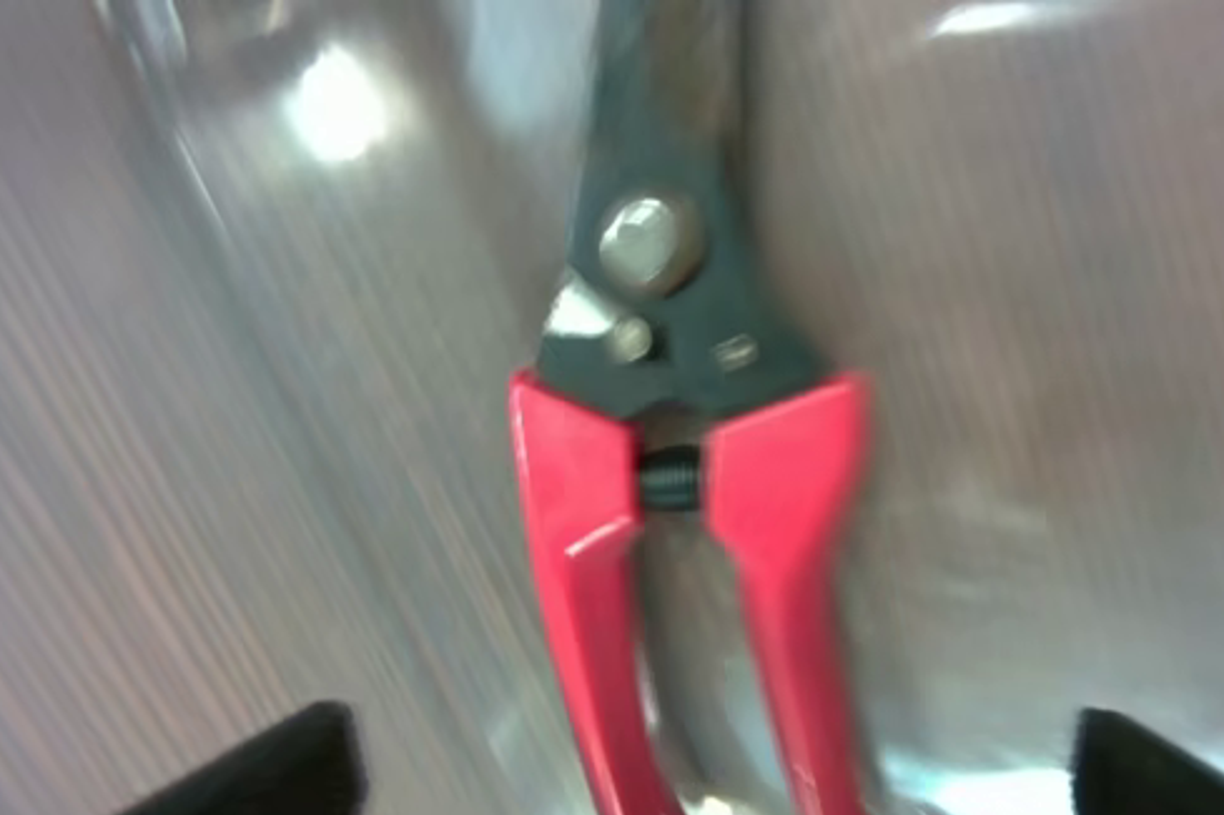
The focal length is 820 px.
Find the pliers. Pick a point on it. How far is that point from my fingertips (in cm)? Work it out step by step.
Where the fingertips would meet: pixel (715, 747), depth ≈ 9.5 cm
Pliers: pixel (665, 337), depth ≈ 10.9 cm
Forward = object depth - fingertip depth = 10.9 - 9.5 = 1.4 cm
Right of the fingertips ≈ -0.7 cm
Down from the fingertips ≈ -5.0 cm
Distance = sqrt(forward^2 + right^2 + down^2) = sqrt(1.4^2 + (-0.7)^2 + (-5.0)^2) = 5.2 cm
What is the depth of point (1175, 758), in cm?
7.7
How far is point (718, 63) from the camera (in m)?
0.104
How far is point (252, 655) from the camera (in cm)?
18.1
